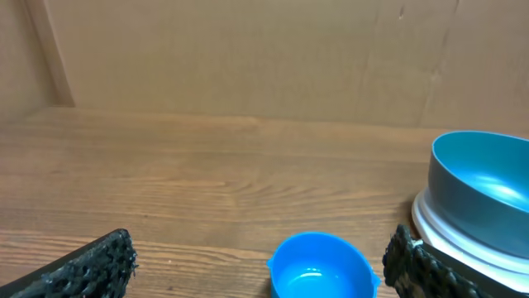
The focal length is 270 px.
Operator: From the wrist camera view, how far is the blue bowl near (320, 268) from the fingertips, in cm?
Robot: 20.0 cm
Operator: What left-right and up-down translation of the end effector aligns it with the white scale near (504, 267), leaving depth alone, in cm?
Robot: 22.9 cm right / 14.1 cm down
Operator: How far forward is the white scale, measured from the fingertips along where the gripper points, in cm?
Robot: 10.9 cm
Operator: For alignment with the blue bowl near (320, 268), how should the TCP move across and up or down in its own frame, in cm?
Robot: 5.5 cm right / 15.3 cm down
